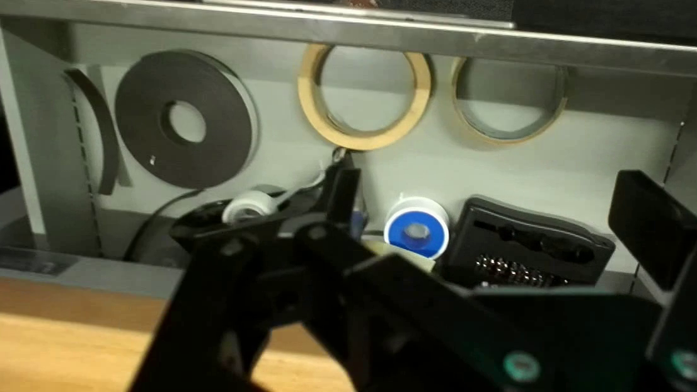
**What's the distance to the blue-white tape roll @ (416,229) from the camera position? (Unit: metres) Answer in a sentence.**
The blue-white tape roll @ (416,229) sits 0.406 metres from the camera.

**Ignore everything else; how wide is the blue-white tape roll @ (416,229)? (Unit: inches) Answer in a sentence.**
Width-wise, the blue-white tape roll @ (416,229) comes in at 2.2 inches.

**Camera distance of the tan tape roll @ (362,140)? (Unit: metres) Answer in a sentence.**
The distance from the camera to the tan tape roll @ (362,140) is 0.390 metres.

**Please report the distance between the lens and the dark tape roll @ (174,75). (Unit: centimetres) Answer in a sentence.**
The dark tape roll @ (174,75) has a depth from the camera of 37.8 centimetres.

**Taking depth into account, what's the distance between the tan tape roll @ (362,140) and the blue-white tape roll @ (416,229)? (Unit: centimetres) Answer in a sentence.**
The Euclidean distance from the tan tape roll @ (362,140) to the blue-white tape roll @ (416,229) measures 9.1 centimetres.

